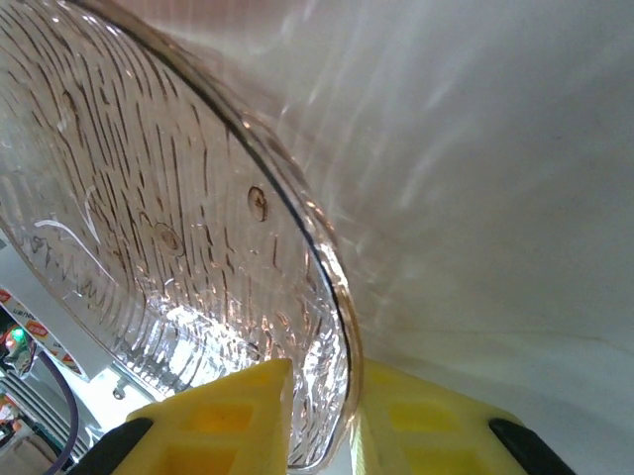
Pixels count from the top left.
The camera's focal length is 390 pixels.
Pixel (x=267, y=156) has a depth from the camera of 7.4cm.
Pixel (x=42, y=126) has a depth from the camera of 11.8cm.
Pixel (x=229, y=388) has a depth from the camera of 7.4cm.
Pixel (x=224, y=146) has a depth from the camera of 7.9cm.
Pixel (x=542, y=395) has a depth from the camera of 7.2cm.
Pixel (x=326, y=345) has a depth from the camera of 9.3cm.
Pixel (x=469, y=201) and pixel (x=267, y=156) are 3.7cm apart.
